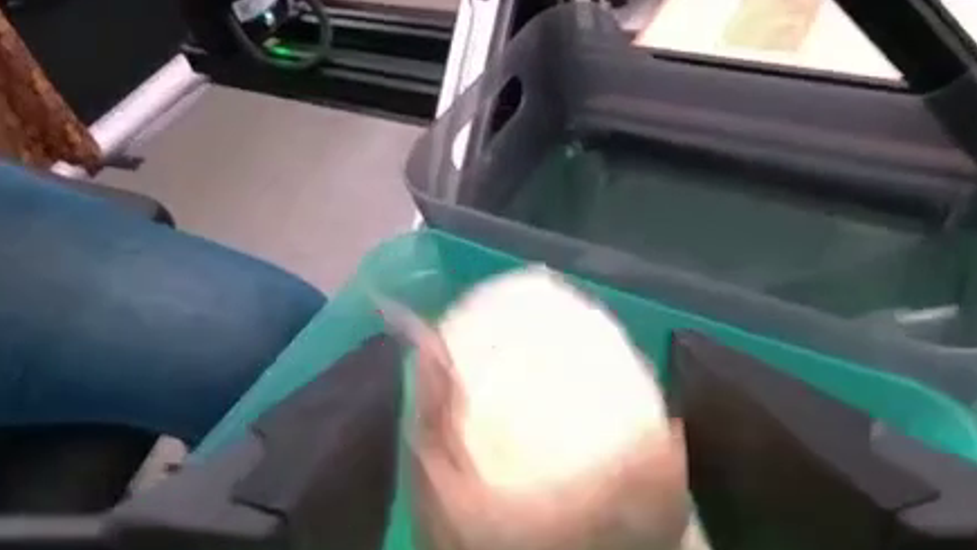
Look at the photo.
(1) Moving 100 millimetres along the pointing direction, do the gripper's fingertips undershoot the teal basket @ (x=906, y=409)? True or false?
Solution: False.
(2) Going by the image alone, is the teal basket @ (x=906, y=409) on the right or the left of the white garlic bulb @ (x=535, y=438)?
Solution: right
(3) Quick one: is the teal basket @ (x=906, y=409) closer to the lens than the white garlic bulb @ (x=535, y=438), or farther?
Solution: farther
